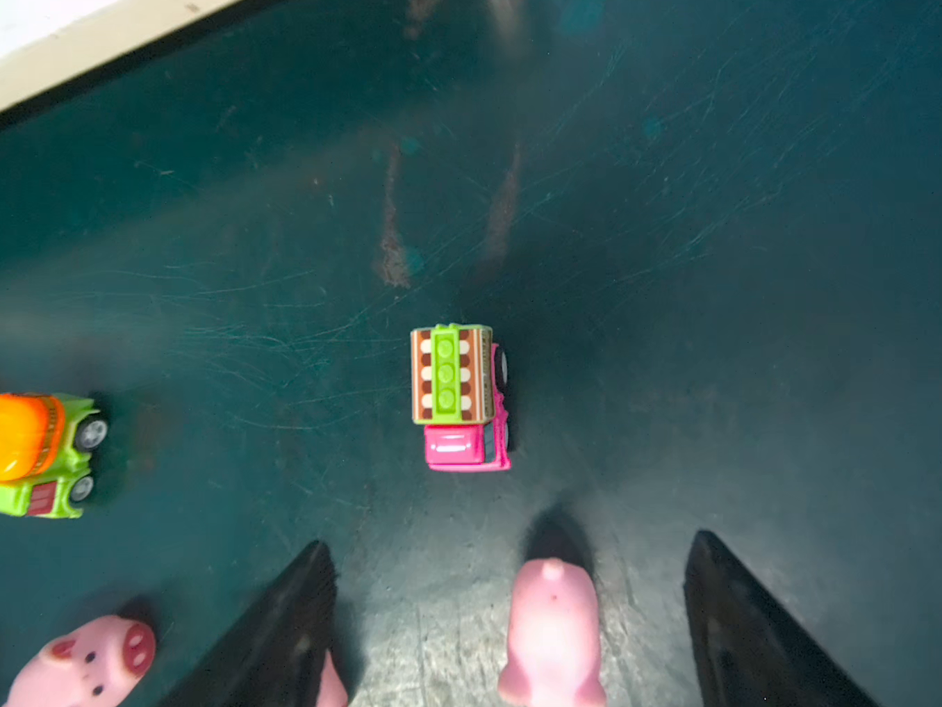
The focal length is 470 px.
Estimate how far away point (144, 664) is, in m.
0.187
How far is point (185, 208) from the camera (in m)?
0.210
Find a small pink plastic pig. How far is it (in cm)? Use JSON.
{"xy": [552, 672], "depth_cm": 14.3}
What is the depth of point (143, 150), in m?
0.217
